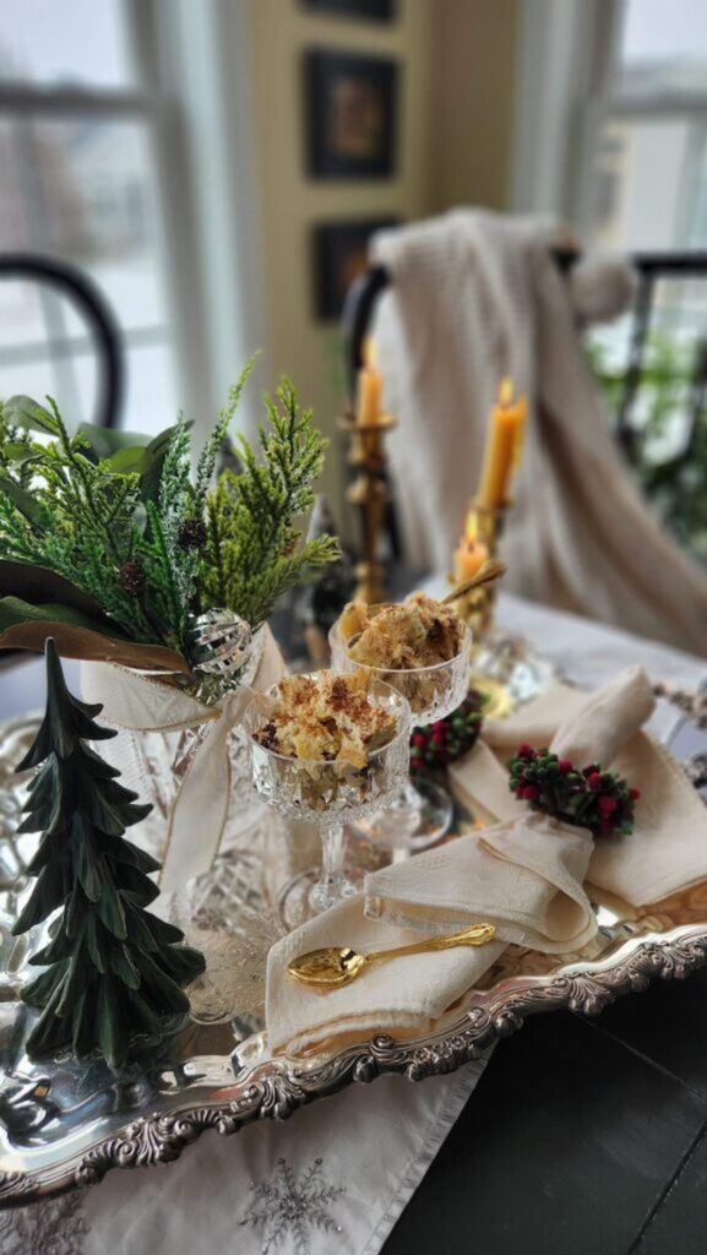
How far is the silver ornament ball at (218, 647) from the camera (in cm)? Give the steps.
Edge pixels: (223, 609), (222, 677)
Physical size ≈ 4.0 cm
Apparent size = √((223 − 222)² + (677 − 609)²) = 68 px
Focal length ≈ 810 px
Distance = focal length × physical size ÷ apparent size = 810 × 4.0 ÷ 68 = 47.6 cm
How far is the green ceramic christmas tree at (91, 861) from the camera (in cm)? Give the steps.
Edge pixels: (51, 641), (100, 1060)
Physical size ≈ 24.1 cm
Apparent size = √((100 − 51)² + (1060 − 641)²) = 422 px
Distance = focal length × physical size ÷ apparent size = 810 × 24.1 ÷ 422 = 46.3 cm
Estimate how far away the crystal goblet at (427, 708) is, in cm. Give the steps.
Edge pixels: (461, 622), (433, 844)
Physical size ≈ 16.0 cm
Apparent size = √((461 − 433)² + (844 − 622)²) = 224 px
Distance = focal length × physical size ÷ apparent size = 810 × 16.0 ÷ 224 = 57.9 cm
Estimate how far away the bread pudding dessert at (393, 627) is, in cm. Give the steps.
Edge pixels: (343, 643), (465, 624)
Physical size ≈ 8.6 cm
Apparent size = √((465 − 343)² + (643 − 624)²) = 123 px
Distance = focal length × physical size ÷ apparent size = 810 × 8.6 ÷ 123 = 56.6 cm
